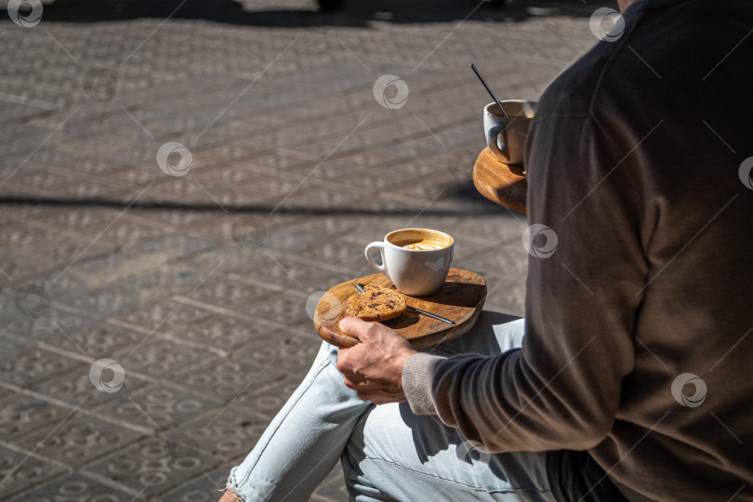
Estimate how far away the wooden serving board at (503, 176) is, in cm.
262.9
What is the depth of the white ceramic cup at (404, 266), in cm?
262.2
